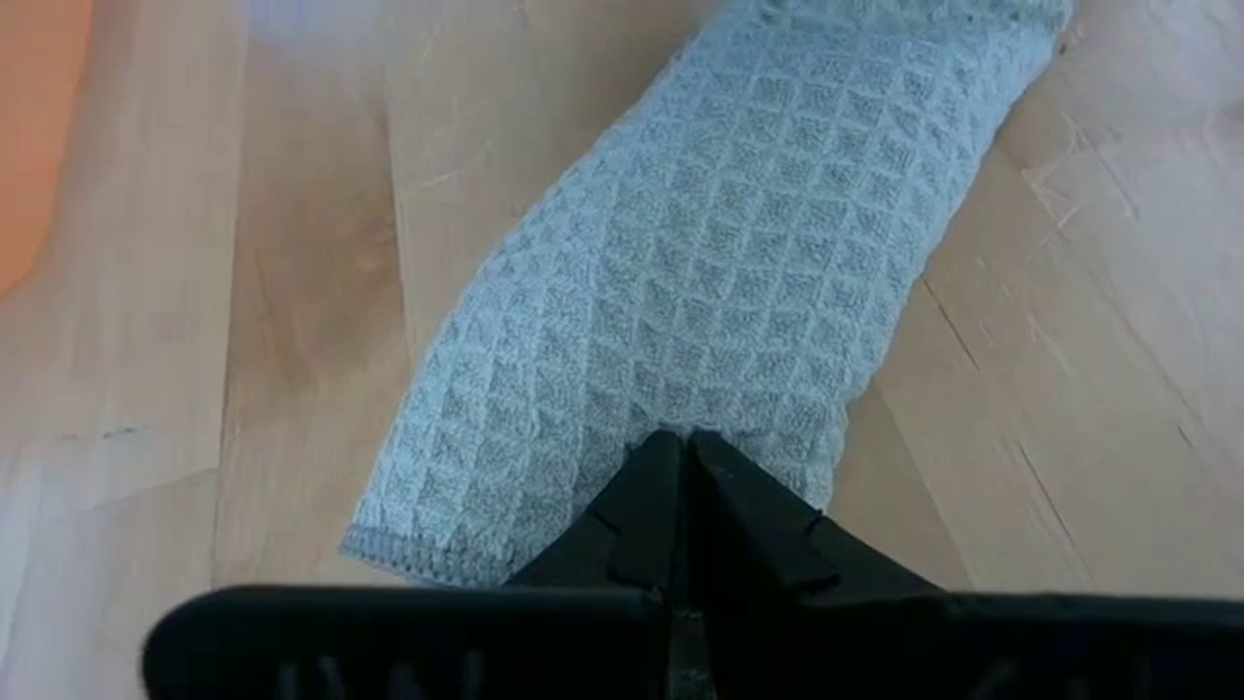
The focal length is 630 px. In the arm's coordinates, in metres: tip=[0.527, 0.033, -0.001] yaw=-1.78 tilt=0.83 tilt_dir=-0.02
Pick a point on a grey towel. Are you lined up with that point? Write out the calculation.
Grey towel: pixel (681, 304)
Going straight down, the gripper lands at: (688, 472)
Gap right in the image ≈ 0.001 m
Gap up in the image ≈ 0.028 m
Image right, in the arm's axes = (cos(yaw), sin(yaw)) = (cos(-1.78), sin(-1.78)) = (-0.208, -0.978)
Image up, in the arm's axes = (-sin(yaw), cos(yaw)) = (0.978, -0.208)
Move = gap right × image right + gap up × image up = 0.001 × (-0.208, -0.978) + 0.028 × (0.978, -0.208) = (0.027, -0.007) m
New position = tip + move = (0.527, 0.033) + (0.027, -0.007) = (0.554, 0.026) m
Length of the move = √(0.027² + (-0.007)²) = 0.028 m
Lined up (within 0.02 m)? 0.028 ≥ 0.02, so no
